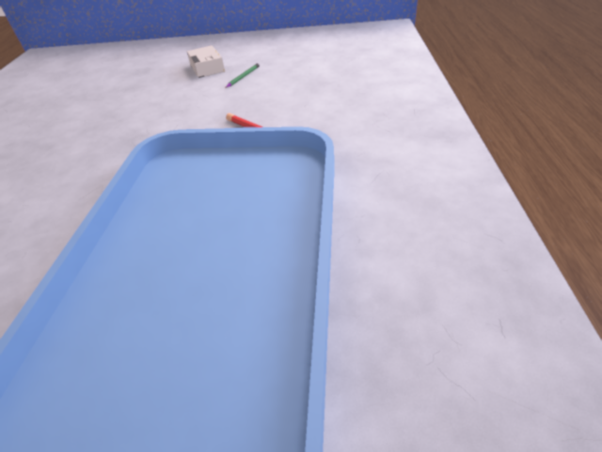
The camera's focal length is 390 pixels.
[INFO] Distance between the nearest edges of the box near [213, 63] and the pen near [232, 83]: 1.6 in
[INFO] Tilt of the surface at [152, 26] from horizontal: 90 deg
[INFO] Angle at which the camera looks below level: 44 deg
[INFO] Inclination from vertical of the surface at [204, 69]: 0 deg
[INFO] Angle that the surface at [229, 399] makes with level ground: 0 deg
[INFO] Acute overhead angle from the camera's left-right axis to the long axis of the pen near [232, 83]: 60 deg
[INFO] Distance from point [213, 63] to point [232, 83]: 2.5 in
